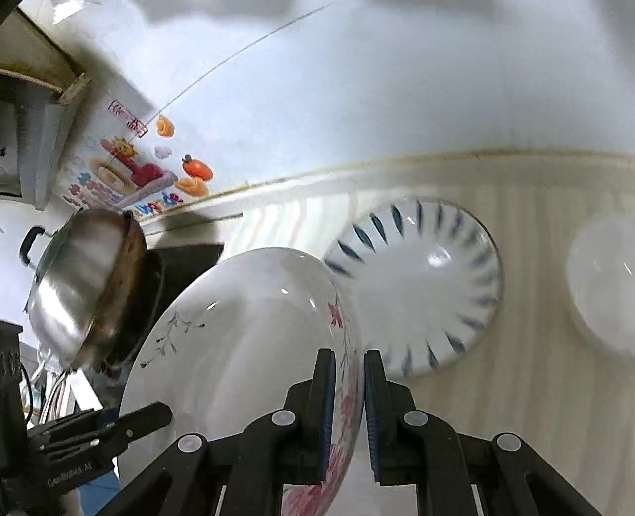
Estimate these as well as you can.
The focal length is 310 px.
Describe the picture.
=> A black robotic gripper reaches over a kitchen counter with patterned white dishes, a metal pot on the left and food stickers on the wall behind.
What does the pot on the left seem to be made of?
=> It seems to be made of shiny metal, likely stainless steel.
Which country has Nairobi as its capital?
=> Nairobi is the capital of Kenya.
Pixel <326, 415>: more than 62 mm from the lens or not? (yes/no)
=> Yes
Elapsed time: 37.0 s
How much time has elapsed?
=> 37.0 s
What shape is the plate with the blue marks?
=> Round
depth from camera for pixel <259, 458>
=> Around 60 mm
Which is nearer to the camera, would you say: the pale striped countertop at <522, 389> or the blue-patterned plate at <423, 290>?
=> The pale striped countertop
